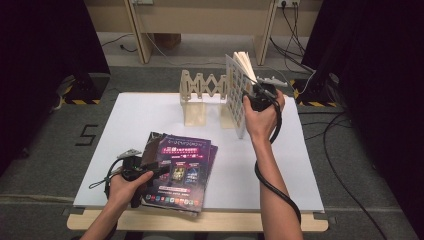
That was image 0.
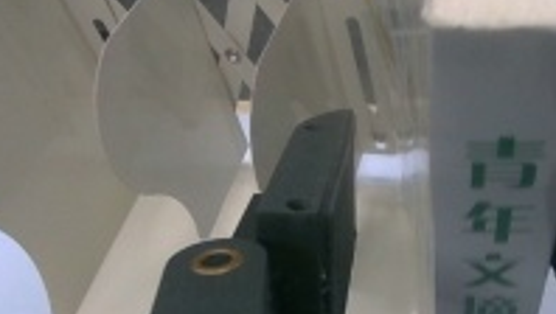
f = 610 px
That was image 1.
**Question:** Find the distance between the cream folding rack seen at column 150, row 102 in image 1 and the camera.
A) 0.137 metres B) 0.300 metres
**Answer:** B) 0.300 metres

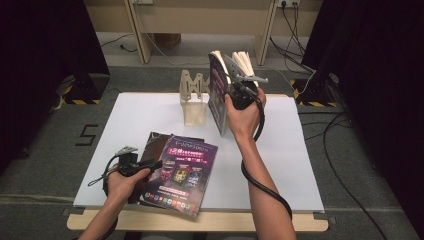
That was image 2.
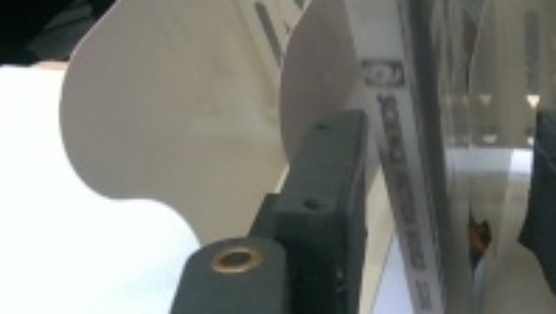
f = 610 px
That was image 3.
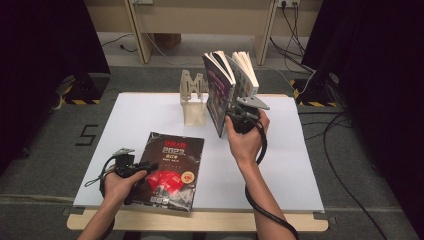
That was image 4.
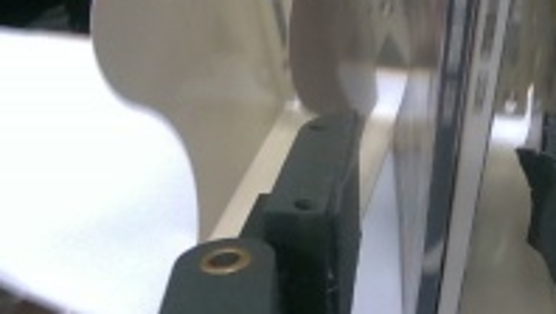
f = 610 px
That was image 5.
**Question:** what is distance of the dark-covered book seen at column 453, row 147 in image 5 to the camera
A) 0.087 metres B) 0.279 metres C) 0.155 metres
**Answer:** C) 0.155 metres

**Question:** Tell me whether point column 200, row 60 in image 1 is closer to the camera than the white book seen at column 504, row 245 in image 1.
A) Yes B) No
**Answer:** B) No

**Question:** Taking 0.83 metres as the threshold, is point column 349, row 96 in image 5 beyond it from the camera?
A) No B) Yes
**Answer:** A) No

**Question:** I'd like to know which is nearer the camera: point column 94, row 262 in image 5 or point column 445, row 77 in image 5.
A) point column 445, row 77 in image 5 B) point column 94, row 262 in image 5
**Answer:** A) point column 445, row 77 in image 5

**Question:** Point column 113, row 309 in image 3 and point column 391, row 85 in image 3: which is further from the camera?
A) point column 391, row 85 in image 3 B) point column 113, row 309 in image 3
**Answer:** B) point column 113, row 309 in image 3

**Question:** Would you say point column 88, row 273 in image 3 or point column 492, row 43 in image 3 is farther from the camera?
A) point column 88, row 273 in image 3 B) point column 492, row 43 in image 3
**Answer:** A) point column 88, row 273 in image 3

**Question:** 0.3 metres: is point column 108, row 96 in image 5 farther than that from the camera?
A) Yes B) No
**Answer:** A) Yes

